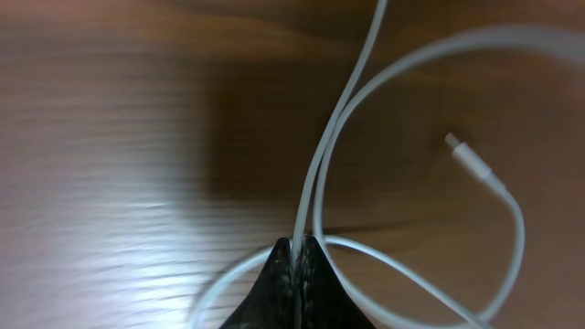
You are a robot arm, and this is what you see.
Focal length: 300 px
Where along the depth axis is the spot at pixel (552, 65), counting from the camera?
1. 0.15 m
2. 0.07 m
1

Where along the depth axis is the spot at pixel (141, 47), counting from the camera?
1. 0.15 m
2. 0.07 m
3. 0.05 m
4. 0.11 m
4

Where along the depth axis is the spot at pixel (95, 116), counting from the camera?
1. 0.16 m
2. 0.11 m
2

